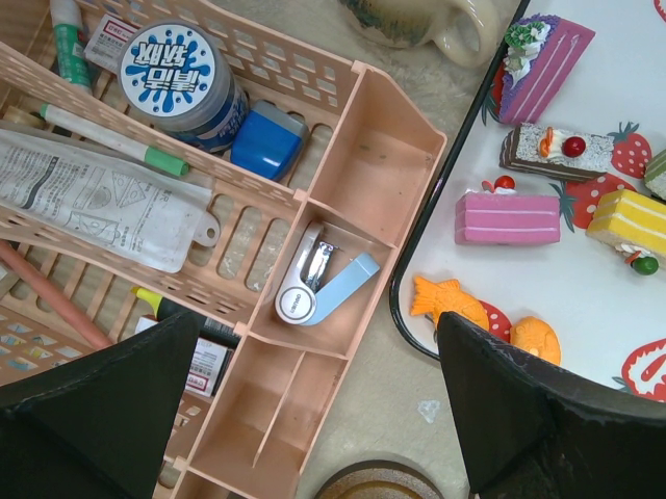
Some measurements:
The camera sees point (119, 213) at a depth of twenty-eight centimetres.
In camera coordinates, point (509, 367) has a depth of nine centimetres.
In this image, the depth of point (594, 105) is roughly thirty-one centimetres.
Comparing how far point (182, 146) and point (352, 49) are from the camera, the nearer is point (182, 146).
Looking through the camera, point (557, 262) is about thirty centimetres away.
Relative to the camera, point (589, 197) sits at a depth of thirty centimetres.
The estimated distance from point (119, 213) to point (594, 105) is thirty-six centimetres.
